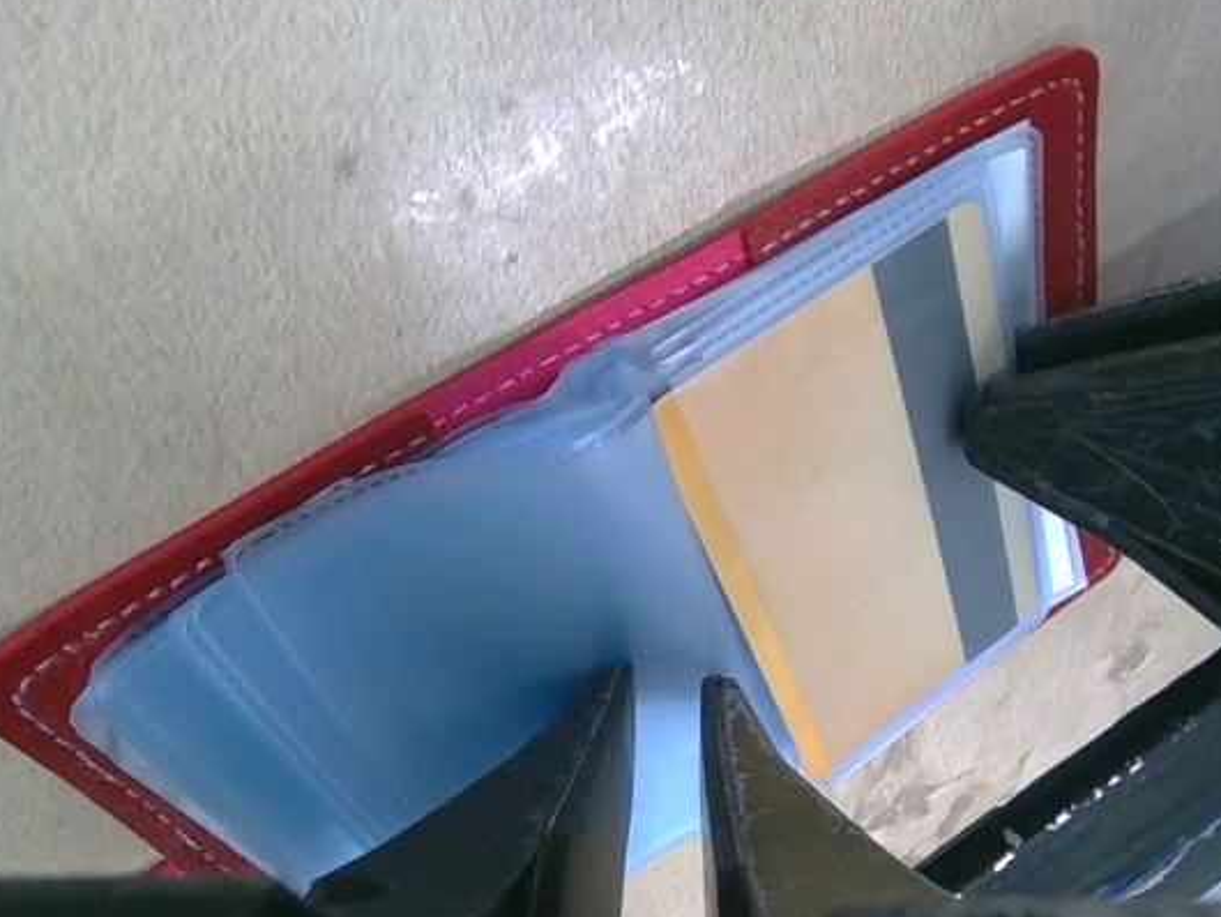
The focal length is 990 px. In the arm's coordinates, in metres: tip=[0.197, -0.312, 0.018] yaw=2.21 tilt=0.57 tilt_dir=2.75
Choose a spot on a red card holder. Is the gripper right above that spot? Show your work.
Red card holder: at (28, 676)
Going straight down, the gripper lands at: (647, 669)
Error right in the picture ≈ -0.074 m
Error up in the picture ≈ 0.026 m
Picture right, in the arm's axes = (cos(yaw), sin(yaw)) = (cos(2.21), sin(2.21)) = (-0.597, 0.803)
Picture up, in the arm's axes = (-sin(yaw), cos(yaw)) = (-0.803, -0.597)
Move = error right × picture right + error up × picture up = -0.074 × (-0.597, 0.803) + 0.026 × (-0.803, -0.597) = (0.023, -0.075) m
Goal = tip + move = (0.197, -0.312) + (0.023, -0.075) = (0.220, -0.387) m
Length of the move = √(0.023² + (-0.075)²) = 0.078 m
Lined up (within 0.02 m)? 0.078 ≥ 0.02, so no
